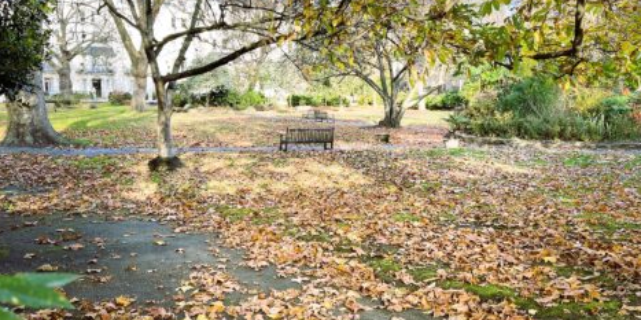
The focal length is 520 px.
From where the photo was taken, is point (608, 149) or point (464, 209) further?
point (608, 149)

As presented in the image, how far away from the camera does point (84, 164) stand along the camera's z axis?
558 inches

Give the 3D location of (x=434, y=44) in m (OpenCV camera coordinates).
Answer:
(1.30, -1.31, 5.94)

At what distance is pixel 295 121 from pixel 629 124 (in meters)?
20.4

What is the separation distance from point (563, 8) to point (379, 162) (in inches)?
371

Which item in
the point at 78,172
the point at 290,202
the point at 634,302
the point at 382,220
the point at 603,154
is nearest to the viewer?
the point at 634,302

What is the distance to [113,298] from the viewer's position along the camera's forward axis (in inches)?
218

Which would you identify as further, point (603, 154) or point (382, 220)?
point (603, 154)

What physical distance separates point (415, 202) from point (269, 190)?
10.8 ft

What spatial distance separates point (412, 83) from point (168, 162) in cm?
884

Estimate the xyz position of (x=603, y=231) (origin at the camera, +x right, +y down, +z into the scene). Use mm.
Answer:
(4249, 1072, 7741)

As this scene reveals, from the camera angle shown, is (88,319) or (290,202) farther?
(290,202)

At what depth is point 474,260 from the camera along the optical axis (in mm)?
6638

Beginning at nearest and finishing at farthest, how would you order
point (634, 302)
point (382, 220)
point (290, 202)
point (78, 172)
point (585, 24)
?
1. point (634, 302)
2. point (585, 24)
3. point (382, 220)
4. point (290, 202)
5. point (78, 172)

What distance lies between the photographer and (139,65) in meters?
32.8

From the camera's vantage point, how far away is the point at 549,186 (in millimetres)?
11685

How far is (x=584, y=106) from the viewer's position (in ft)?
68.8

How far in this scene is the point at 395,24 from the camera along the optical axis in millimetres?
7510

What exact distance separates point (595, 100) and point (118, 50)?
59143 mm

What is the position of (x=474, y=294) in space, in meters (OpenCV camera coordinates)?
(1.64, 1.43, 5.51)

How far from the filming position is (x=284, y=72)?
172ft

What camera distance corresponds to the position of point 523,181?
12.2m

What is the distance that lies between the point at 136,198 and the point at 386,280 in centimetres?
650
